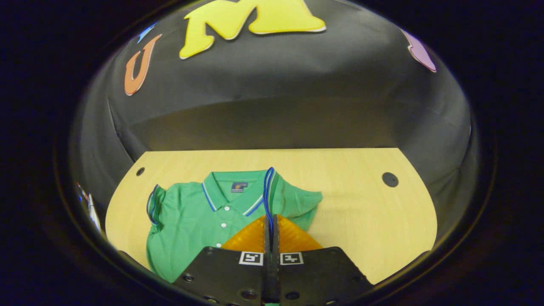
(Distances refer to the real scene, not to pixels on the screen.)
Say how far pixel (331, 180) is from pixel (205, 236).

Approx. 28.7 centimeters.

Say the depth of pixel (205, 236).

Approx. 18.4 centimeters.

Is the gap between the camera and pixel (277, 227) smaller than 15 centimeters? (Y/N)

Y.

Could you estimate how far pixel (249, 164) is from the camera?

Approx. 34.7 centimeters.

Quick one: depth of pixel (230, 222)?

Approx. 21.9 centimeters.

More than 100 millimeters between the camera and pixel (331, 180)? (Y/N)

Y.

